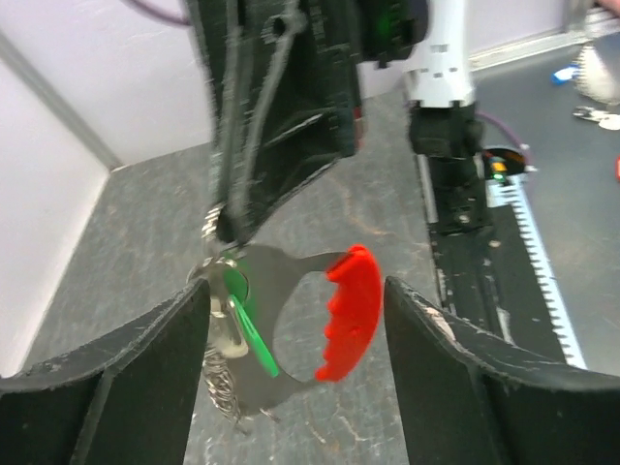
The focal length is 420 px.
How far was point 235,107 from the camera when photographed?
0.498 feet

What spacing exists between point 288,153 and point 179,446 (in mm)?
113

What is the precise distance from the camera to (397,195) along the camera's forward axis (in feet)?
2.146

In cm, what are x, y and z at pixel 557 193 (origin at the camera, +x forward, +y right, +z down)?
(56.1, 32.8, -5.2)

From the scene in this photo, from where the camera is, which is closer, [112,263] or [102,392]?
[102,392]

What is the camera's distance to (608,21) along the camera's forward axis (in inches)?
28.34

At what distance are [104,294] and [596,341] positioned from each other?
73.9 centimetres

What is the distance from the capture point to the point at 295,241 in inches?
26.24

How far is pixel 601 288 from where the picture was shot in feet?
1.546

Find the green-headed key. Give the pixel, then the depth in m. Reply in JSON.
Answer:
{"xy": [246, 321], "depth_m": 0.149}

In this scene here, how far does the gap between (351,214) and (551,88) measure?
382 millimetres

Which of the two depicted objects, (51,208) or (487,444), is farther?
(51,208)

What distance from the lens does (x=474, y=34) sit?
76.4 cm

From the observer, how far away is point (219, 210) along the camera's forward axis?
14.2 centimetres

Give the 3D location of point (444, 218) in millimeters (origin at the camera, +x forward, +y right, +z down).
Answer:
(589, 186, -20)

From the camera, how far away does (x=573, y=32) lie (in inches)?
28.93

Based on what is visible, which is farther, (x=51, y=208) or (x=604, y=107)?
(x=51, y=208)

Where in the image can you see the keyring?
[353, 310]

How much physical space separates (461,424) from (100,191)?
1.039m
